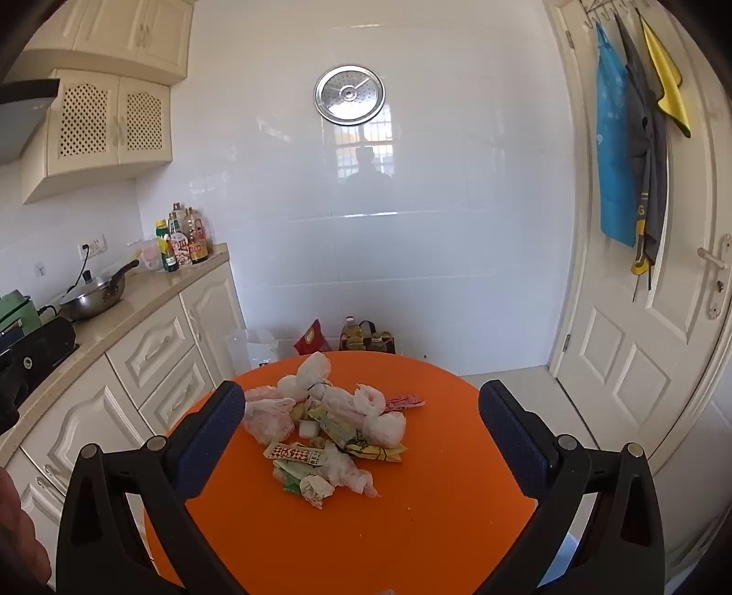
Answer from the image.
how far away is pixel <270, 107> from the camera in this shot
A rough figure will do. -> Pixel <270, 107> sits about 3 ft away.
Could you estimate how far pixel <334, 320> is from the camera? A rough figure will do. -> Pixel <334, 320> sits about 5 ft away.
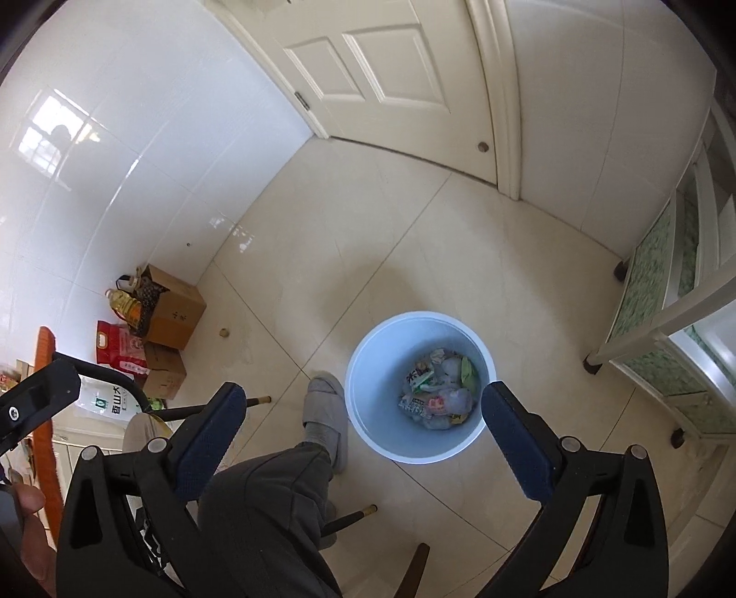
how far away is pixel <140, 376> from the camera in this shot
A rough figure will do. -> Pixel <140, 376> sits about 3 ft away.
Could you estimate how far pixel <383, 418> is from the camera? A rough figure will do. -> Pixel <383, 418> sits about 2 ft away.
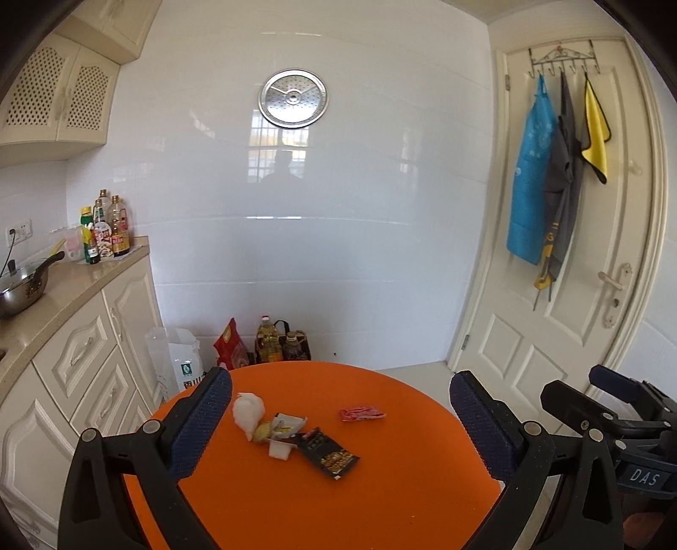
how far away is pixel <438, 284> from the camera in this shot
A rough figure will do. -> Pixel <438, 284> sits about 4 ft away.
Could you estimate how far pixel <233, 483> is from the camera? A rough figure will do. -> Pixel <233, 483> sits about 1 ft away.
